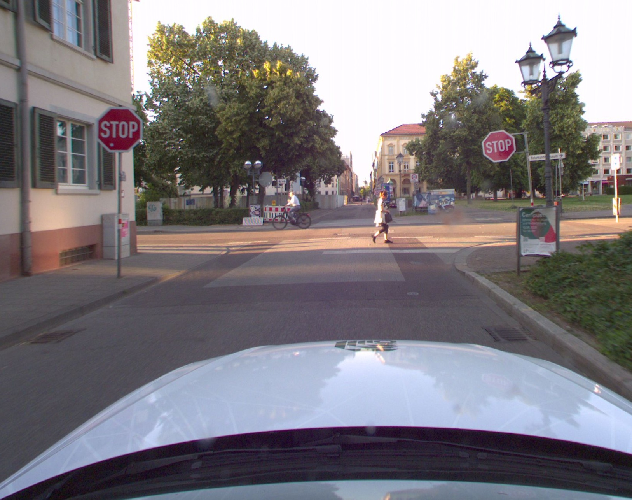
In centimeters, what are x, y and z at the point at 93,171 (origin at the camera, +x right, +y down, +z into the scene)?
(-546, -200, 996)

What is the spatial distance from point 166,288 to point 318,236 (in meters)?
7.58

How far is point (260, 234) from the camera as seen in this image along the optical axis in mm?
16620

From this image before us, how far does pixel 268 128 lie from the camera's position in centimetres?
2820

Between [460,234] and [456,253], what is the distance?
4.38 meters

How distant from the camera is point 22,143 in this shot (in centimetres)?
798

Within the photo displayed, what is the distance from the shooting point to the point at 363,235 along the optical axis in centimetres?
1409

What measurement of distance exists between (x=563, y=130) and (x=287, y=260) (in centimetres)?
2280

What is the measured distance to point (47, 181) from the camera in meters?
8.57

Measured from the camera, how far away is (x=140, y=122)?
776 centimetres

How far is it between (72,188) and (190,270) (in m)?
3.35

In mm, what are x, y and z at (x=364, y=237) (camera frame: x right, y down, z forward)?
(1822, -458, 13463)

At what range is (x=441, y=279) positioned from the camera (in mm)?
6895

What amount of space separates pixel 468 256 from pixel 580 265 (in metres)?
4.17

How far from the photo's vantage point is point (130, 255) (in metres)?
11.1

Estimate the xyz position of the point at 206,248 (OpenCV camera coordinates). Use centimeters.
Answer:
(-353, -14, 1321)

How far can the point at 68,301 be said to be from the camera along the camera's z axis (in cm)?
642

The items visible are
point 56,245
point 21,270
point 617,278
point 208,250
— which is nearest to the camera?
point 617,278

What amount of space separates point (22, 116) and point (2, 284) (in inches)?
125

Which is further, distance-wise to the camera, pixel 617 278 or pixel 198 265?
pixel 198 265

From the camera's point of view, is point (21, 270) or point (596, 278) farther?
point (21, 270)

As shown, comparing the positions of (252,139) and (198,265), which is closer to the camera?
(198,265)

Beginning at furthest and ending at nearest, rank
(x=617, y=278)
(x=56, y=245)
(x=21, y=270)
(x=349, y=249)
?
(x=349, y=249), (x=56, y=245), (x=21, y=270), (x=617, y=278)
